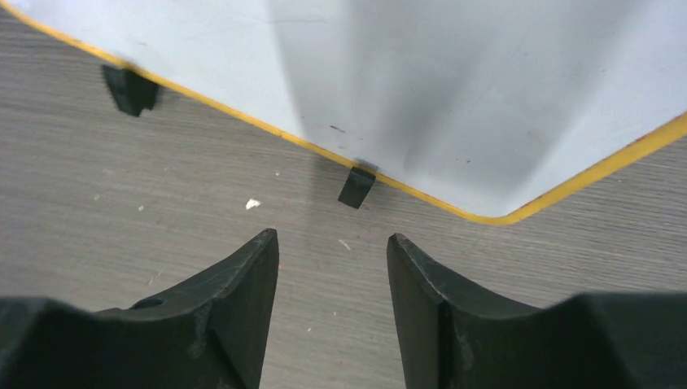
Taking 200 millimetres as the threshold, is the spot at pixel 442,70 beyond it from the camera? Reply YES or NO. NO.
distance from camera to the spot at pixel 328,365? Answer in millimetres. Approx. 249 millimetres.
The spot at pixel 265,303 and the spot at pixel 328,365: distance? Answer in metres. Approx. 0.157 metres.
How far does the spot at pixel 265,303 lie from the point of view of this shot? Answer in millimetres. Approx. 119 millimetres.
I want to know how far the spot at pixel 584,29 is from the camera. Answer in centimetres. Approx. 8.2 centimetres.
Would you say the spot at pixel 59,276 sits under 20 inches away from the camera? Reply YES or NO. YES.
